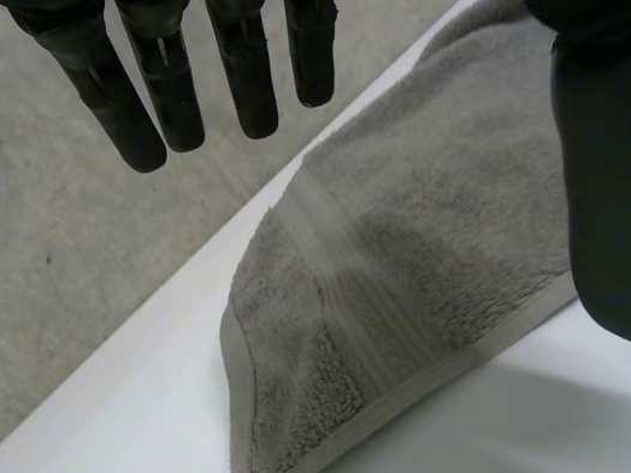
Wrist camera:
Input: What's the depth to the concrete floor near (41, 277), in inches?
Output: ~18.8 in
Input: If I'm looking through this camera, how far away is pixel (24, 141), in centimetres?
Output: ~47.1 cm
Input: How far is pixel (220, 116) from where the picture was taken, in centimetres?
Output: ~57.3 cm
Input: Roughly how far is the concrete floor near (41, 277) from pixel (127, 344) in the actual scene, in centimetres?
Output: ~12.0 cm
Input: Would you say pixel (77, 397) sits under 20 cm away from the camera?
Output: no
